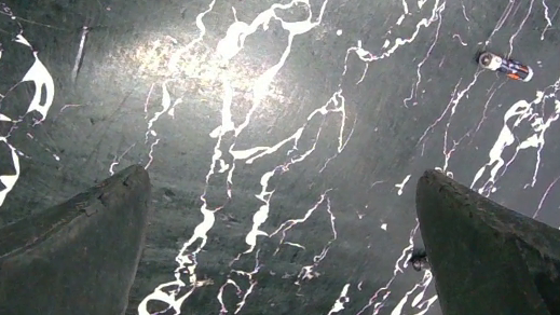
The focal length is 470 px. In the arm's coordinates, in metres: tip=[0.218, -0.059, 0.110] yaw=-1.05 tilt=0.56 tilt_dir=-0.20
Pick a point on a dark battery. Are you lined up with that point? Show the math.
Dark battery: at (515, 70)
Going straight down, the gripper lands at: (208, 72)
Error right in the image: about 0.194 m
Error up in the image: about -0.023 m
Image right, in the arm's axes = (cos(yaw), sin(yaw)) = (cos(-1.05), sin(-1.05)) = (0.498, -0.867)
Image up, in the arm's axes = (-sin(yaw), cos(yaw)) = (0.867, 0.498)
Move = error right * image right + error up * image up = 0.194 * (0.498, -0.867) + (-0.023) * (0.867, 0.498) = (0.077, -0.180) m
Goal = tip + move = (0.218, -0.059) + (0.077, -0.180) = (0.295, -0.239) m
Length of the move = sqrt(0.077^2 + (-0.180)^2) = 0.196 m
Lined up (within 0.02 m)? 0.196 >= 0.02, so no
